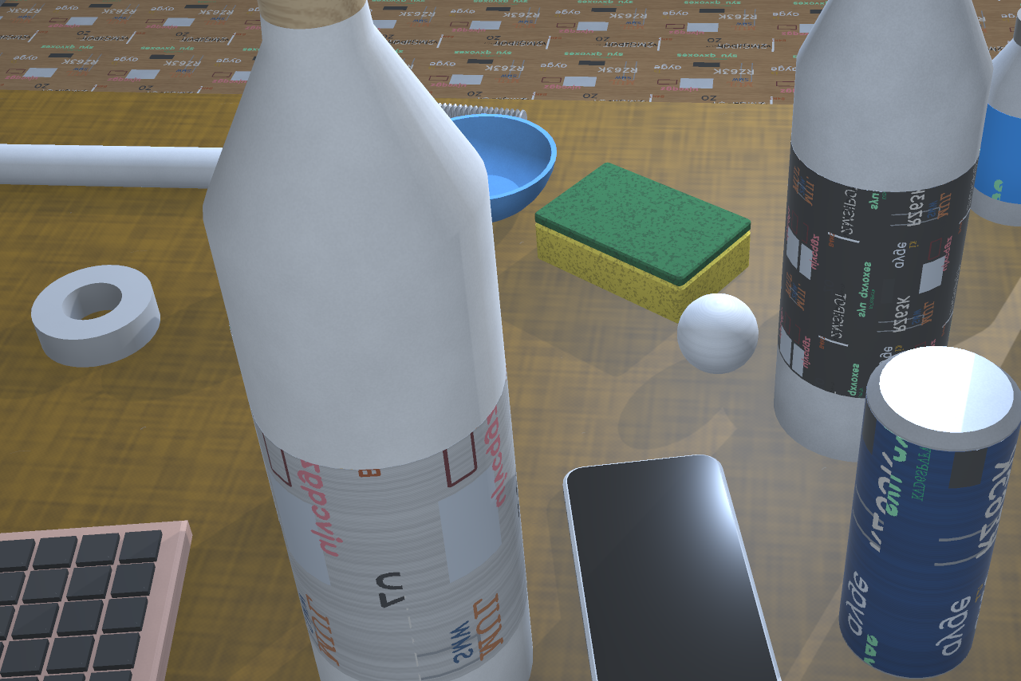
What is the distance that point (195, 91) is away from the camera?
2661 mm

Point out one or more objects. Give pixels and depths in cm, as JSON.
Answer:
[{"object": "can", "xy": [926, 508], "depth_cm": 49.5}]

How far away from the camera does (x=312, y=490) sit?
46.6 cm

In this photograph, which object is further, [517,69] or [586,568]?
[517,69]

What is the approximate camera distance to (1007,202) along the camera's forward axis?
775 millimetres

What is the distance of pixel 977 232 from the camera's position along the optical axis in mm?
781

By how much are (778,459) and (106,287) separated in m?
0.372

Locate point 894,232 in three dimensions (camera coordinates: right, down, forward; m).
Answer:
(0.154, -0.043, 0.570)

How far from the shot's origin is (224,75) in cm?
270.1

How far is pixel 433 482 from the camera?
0.462 metres

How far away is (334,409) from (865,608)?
9.24 inches

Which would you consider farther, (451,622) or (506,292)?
(506,292)

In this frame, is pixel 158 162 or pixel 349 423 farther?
pixel 158 162

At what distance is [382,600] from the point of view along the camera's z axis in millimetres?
493

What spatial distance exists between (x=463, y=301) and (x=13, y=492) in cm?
34.4

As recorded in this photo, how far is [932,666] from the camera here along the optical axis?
0.551 meters

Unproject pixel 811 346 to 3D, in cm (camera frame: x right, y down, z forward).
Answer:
(13.3, 0.3, 62.5)

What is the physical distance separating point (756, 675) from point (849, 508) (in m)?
0.109
